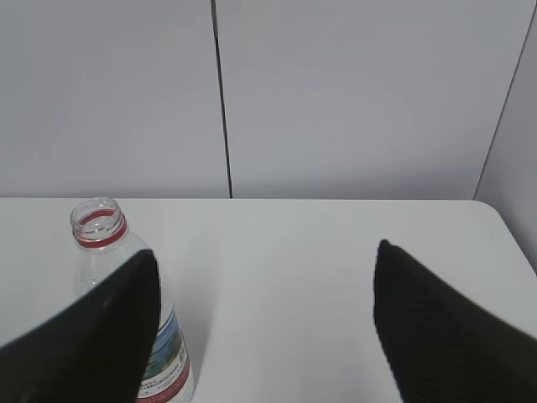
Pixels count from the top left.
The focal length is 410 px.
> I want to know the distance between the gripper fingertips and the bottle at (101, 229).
0.166 m
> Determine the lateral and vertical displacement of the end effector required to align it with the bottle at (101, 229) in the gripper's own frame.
left: 0.098 m / down: 0.055 m
